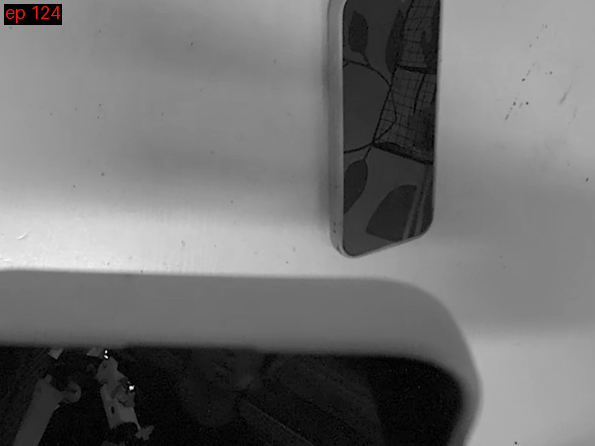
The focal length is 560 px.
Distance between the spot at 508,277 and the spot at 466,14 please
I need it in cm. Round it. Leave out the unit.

19

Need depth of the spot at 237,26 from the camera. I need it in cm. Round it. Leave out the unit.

27

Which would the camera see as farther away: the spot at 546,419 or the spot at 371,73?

spot at 546,419

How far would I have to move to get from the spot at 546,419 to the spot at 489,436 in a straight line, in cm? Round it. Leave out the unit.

7

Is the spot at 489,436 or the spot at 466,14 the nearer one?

spot at 466,14

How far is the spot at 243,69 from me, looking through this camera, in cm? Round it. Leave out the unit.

28

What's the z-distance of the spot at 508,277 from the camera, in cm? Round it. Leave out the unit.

46

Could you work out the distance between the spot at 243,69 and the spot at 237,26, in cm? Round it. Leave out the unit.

2

